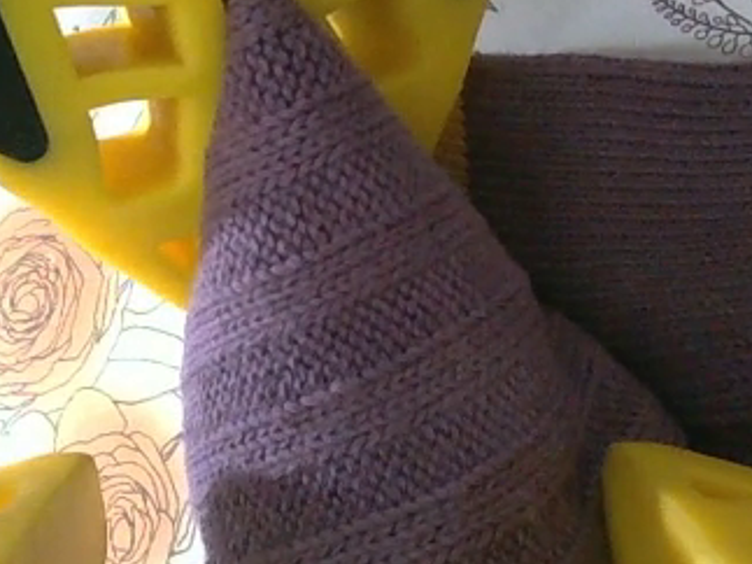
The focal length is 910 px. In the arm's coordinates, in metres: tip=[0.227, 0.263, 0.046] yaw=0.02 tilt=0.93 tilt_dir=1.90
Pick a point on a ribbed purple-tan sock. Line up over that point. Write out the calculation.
Ribbed purple-tan sock: pixel (396, 429)
Spot straight below the gripper: (351, 495)
Error right in the picture ≈ 0.010 m
Error up in the picture ≈ 0.005 m
Picture right, in the arm's axes = (cos(yaw), sin(yaw)) = (cos(0.02), sin(0.02)) = (1.000, 0.020)
Picture up, in the arm's axes = (-sin(yaw), cos(yaw)) = (-0.020, 1.000)
Move = error right × picture right + error up × picture up = 0.010 × (1.000, 0.020) + 0.005 × (-0.020, 1.000) = (0.010, 0.005) m
New position = tip + move = (0.227, 0.263) + (0.010, 0.005) = (0.237, 0.268) m
Length of the move = √(0.010² + 0.005²) = 0.011 m
Lined up already (within 0.02 m)? 0.011 < 0.02, so yes
